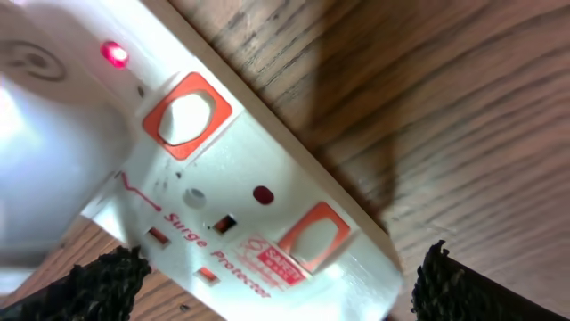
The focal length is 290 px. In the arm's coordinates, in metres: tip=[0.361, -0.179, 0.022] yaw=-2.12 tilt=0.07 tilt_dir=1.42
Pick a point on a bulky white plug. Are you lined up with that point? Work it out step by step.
Bulky white plug: pixel (44, 143)
Going straight down, the gripper lands at: (281, 264)
Error right in the picture ≈ -0.040 m
Error up in the picture ≈ 0.053 m
Picture right, in the arm's axes = (cos(yaw), sin(yaw)) = (cos(-2.12), sin(-2.12)) = (-0.522, -0.853)
Picture up, in the arm's axes = (-sin(yaw), cos(yaw)) = (0.853, -0.522)
Move = error right · picture right + error up · picture up = -0.040 · (-0.522, -0.853) + 0.053 · (0.853, -0.522) = (0.066, 0.006) m
New position = tip + move = (0.361, -0.179) + (0.066, 0.006) = (0.427, -0.173) m
Distance to move = √(0.066² + 0.006²) = 0.066 m
Lined up (within 0.02 m)? 0.066 ≥ 0.02, so no
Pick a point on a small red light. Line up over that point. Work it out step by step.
Small red light: pixel (113, 53)
Going straight down, the gripper lands at: (281, 264)
Error right in the picture ≈ -0.043 m
Error up in the picture ≈ 0.065 m
Picture right, in the arm's axes = (cos(yaw), sin(yaw)) = (cos(-2.12), sin(-2.12)) = (-0.522, -0.853)
Picture up, in the arm's axes = (-sin(yaw), cos(yaw)) = (0.853, -0.522)
Move = error right · picture right + error up · picture up = -0.043 · (-0.522, -0.853) + 0.065 · (0.853, -0.522) = (0.078, 0.003) m
New position = tip + move = (0.361, -0.179) + (0.078, 0.003) = (0.439, -0.176) m
Distance to move = √(0.078² + 0.003²) = 0.078 m
Lined up already (within 0.02 m)? 0.078 ≥ 0.02, so no
